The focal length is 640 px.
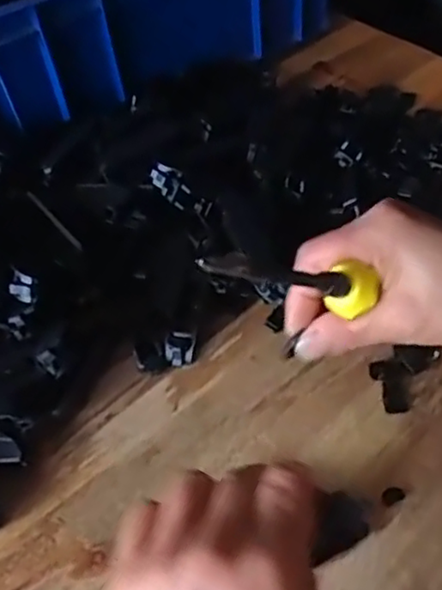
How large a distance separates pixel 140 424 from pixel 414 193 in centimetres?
25.2

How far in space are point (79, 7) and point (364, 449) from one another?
363mm

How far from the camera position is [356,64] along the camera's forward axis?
0.590m

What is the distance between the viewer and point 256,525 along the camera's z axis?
8.74 inches

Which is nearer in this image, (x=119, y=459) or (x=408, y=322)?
(x=408, y=322)

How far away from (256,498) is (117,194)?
26.4 centimetres

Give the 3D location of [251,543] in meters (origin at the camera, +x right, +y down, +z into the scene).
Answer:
(0.011, 0.081, 0.214)

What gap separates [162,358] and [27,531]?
0.114 metres

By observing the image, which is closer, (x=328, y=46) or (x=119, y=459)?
(x=119, y=459)

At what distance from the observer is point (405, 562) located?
0.307m

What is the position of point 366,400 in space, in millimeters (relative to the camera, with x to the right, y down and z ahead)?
(84, 60, 364)

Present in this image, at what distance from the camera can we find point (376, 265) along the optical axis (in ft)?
0.955

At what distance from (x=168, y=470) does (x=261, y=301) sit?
0.399 ft

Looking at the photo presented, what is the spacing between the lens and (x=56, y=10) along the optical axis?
46.0 centimetres

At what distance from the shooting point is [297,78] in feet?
1.899

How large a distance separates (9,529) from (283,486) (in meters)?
0.173

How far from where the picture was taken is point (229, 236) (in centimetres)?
42.6

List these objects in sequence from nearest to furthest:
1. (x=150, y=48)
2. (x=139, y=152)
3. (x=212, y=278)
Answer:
(x=212, y=278)
(x=139, y=152)
(x=150, y=48)

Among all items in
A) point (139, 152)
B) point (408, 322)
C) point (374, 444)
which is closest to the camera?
point (408, 322)

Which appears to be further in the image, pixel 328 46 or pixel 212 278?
pixel 328 46

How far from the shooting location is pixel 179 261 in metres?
0.425

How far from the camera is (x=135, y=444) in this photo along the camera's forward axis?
14.36 inches

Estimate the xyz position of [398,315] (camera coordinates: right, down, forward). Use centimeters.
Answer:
(8.2, 0.9, 28.9)
